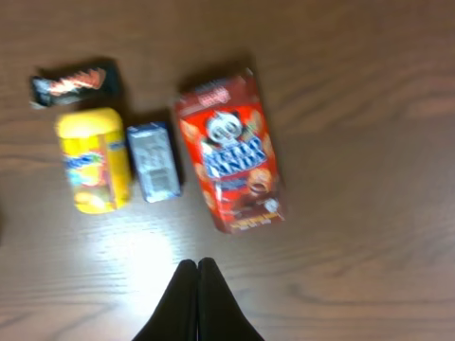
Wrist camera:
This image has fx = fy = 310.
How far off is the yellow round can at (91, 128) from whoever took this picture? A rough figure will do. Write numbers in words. Twenty-seven centimetres.
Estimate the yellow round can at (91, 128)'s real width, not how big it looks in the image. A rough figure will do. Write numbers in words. Six centimetres.
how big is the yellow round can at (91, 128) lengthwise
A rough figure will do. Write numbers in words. Nine centimetres.
